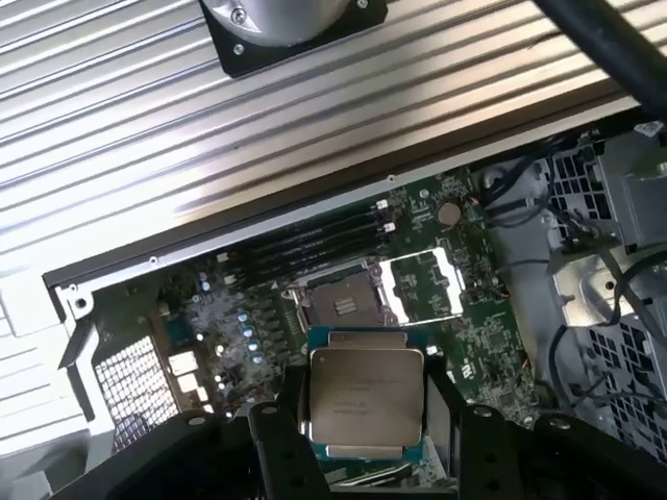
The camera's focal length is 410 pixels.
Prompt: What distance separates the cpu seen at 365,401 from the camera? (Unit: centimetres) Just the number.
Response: 15.5

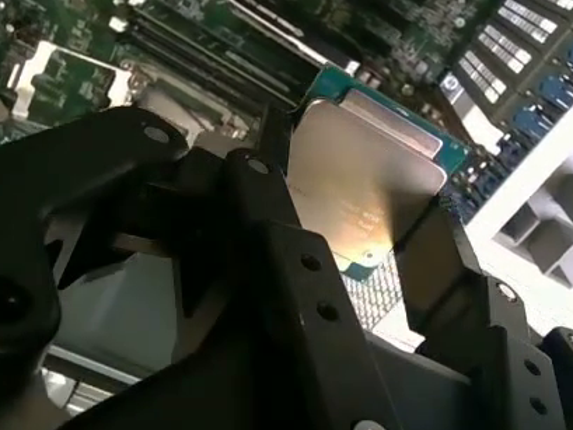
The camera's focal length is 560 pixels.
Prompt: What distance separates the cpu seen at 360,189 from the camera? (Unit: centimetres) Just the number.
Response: 14.3

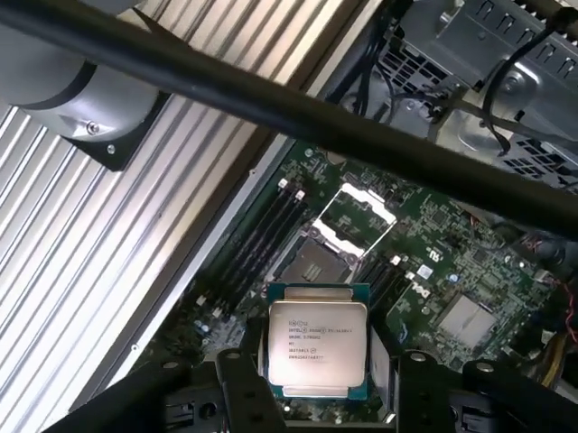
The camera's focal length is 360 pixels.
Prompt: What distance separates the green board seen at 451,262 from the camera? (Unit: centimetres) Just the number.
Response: 36.8

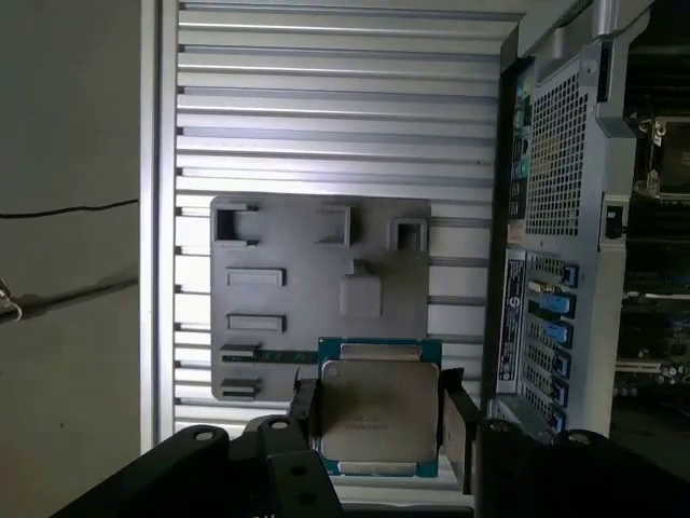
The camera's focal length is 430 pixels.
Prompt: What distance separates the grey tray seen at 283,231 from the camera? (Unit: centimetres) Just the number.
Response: 42.2

